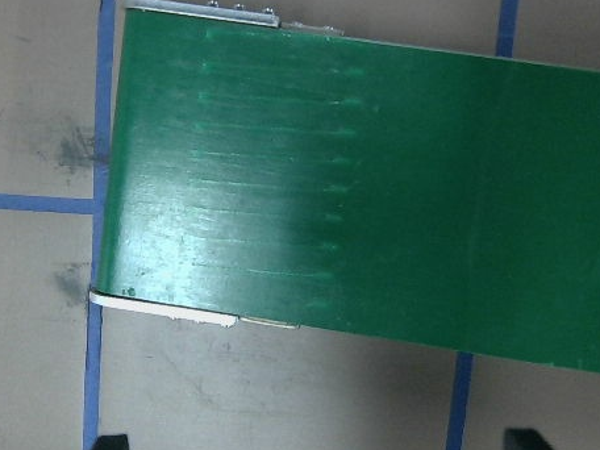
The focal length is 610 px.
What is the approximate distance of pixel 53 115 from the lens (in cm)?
38.0

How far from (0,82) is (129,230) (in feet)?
0.49

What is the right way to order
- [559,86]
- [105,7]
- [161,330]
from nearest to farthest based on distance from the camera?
[559,86] < [105,7] < [161,330]

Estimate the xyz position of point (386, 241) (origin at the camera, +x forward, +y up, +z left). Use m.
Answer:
(0.317, -0.009, -0.044)

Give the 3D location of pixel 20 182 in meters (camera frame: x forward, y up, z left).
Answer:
(0.386, 0.028, 0.182)

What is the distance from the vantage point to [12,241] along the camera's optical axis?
0.39 metres

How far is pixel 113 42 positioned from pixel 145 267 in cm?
15.1

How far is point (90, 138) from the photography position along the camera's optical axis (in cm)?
38.2

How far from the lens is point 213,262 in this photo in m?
0.32

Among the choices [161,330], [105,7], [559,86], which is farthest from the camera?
[161,330]

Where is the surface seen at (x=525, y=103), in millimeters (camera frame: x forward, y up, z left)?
(310, 61, -112)

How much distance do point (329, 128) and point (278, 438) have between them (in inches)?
8.46

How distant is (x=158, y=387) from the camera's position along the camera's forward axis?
1.318 ft

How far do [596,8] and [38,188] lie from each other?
0.36 meters

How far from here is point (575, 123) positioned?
0.31 meters

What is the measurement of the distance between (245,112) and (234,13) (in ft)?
0.16

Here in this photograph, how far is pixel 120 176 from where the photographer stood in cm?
31.5

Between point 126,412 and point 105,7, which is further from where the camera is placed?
point 126,412

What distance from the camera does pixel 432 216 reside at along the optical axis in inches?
12.44

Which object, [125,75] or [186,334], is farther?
[186,334]

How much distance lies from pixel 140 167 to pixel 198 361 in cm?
14.8

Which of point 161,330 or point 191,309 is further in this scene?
point 161,330

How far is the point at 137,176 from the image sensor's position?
315 mm
